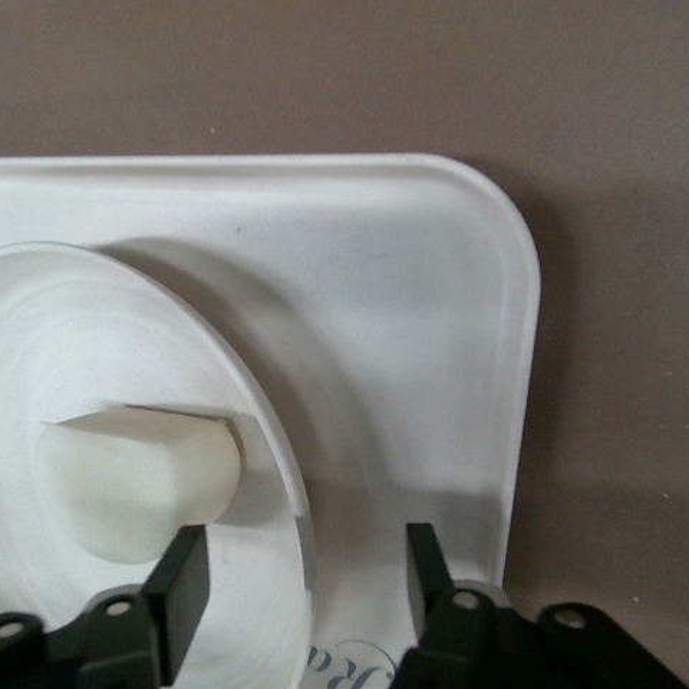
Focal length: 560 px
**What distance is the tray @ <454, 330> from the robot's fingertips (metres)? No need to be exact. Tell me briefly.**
The Euclidean distance from the gripper fingertips to the tray @ <454, 330> is 0.08 metres.

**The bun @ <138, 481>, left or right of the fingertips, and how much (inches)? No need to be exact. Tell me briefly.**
The lateral offset of the bun @ <138, 481> from the gripper fingertips is 2 inches left.

